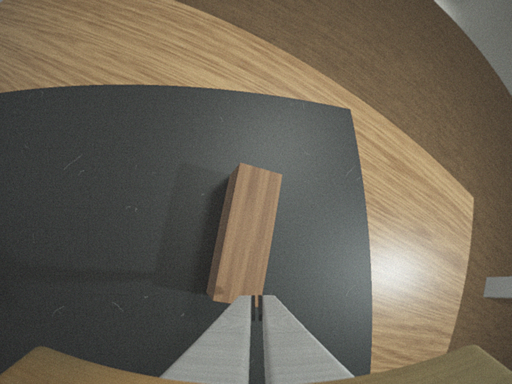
Q1. lateral offset of the block from the gripper fingers in mm? Reply in plain English.
A1. Roughly 8 mm left for the block.

Q2. What's the camera depth reading for the block in mm? Reply in plain English.
A2. Roughly 164 mm.

Q3. Quick one: lateral offset from the jaws to pixel (363, 281) in mm? Reply in plain English.
A3. Around 99 mm right.

Q4. How much should the hand move up or down, in its own frame, to line up with pixel (416, 216) in mm? Reply in plain English.
A4. That's 28 mm up, gripper frame.

Q5. Tell me how far the end effector's fingertips are from pixel (270, 220). In mm, please. Reply in plain English.
A5. Something like 52 mm.

Q6. To line the tool tip up with the block, do you move up or down in the image? Reply in plain English.
A6. Up.

Q7. 300 mm forward along the gripper axis — would that still leave it short of pixel (416, 216)? Answer yes or no.
A7. no

Q8. hmm, pixel (416, 216)... left of my hand or right? Reply in plain English.
A8. Right for pixel (416, 216).

